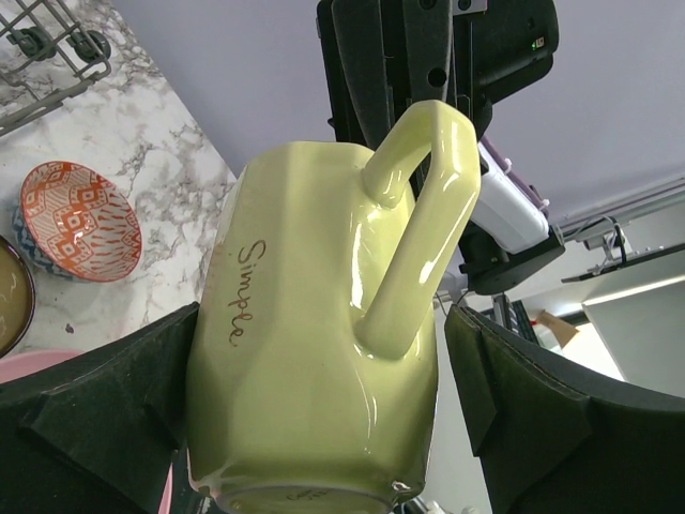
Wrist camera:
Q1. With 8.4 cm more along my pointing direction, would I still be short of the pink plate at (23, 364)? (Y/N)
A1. N

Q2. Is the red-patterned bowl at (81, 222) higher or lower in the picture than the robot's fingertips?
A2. higher

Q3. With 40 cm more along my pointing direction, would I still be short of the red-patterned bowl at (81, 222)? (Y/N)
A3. N

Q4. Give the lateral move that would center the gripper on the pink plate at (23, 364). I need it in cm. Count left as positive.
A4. 20.7

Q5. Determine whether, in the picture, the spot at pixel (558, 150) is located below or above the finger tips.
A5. above

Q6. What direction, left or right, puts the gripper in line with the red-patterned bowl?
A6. left

